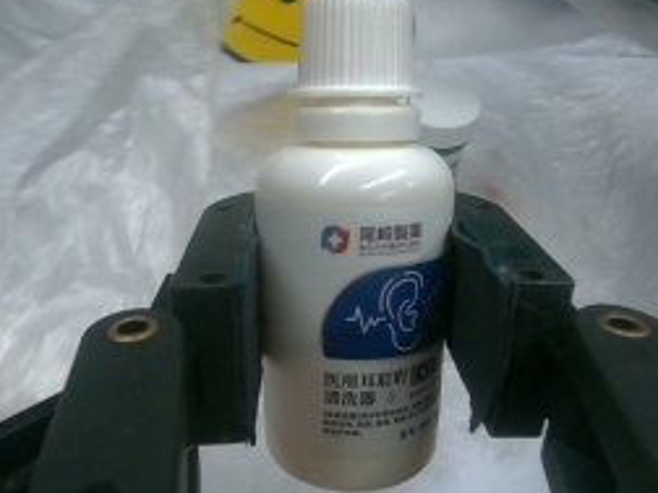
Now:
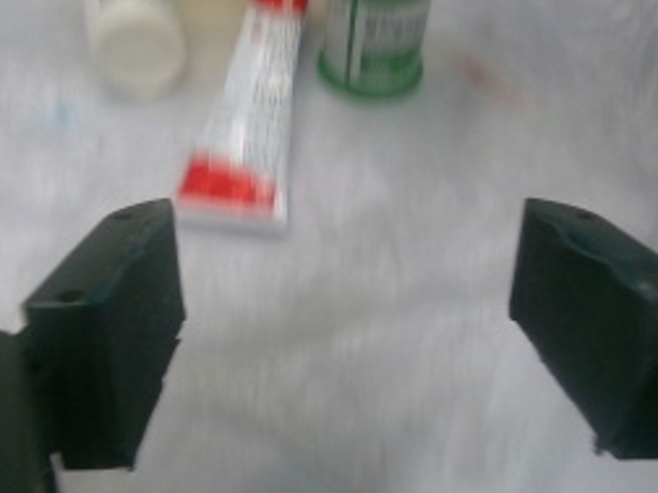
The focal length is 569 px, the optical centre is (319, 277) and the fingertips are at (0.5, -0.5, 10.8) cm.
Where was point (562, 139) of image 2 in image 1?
[553, 238]
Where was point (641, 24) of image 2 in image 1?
[606, 152]
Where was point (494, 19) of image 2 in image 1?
[502, 147]
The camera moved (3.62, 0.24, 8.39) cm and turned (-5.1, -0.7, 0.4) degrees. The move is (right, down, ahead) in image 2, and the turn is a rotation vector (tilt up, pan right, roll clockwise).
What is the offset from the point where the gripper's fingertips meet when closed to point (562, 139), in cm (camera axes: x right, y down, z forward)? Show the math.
Match in image 1: (553, 238)
Lens distortion: small
Without the rotation = (553, 238) rotated by (5.1, 0.7, -0.4) degrees = (563, 185)
Parallax in y = 185 - 139 = 46 px
Pixels from centre = 185 - 277 = -92 px
Depth = (focal length * move down - pixels from centre * move ahead) / parallax = (569 * 0.24 - (-92) * 8.39) / 46 = (136.56 - (-771.88)) / 46 = 908.44 / 46 = 19.7 cm
Right of the camera = (x - centre x) * depth / focal length = (562 - 319) * 19.7 / 569 = 8.4 cm
Down from the camera = (y - centre y) * depth / focal length = (139 - 277) * 19.7 / 569 = -4.8 cm
Offset = (right, down, depth) - fingertips = (8.4, -4.8, 19.7) - (0.5, -0.5, 10.8) = (7.9, -4.3, 8.9) cm
Between the fingers? no
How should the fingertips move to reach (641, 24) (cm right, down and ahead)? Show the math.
Match in image 1: (606, 152)
Lens distortion: small
Without the rotation = (606, 152) rotated by (5.1, 0.7, -0.4) degrees = (621, 95)
Parallax in y = 95 - 24 = 71 px
Pixels from centre = 95 - 277 = -182 px
Depth = (focal length * move down - pixels from centre * move ahead) / parallax = (569 * 0.24 - (-182) * 8.39) / 71 = (136.56 - (-1526.98)) / 71 = 1663.54 / 71 = 23.4 cm
Right of the camera ~ 13.3 cm
Down from the camera ~ -10.6 cm
Offset = (right, down, depth) - fingertips = (13.3, -10.6, 23.4) - (0.5, -0.5, 10.8) = (12.8, -10.1, 12.6) cm
Between the fingers? no
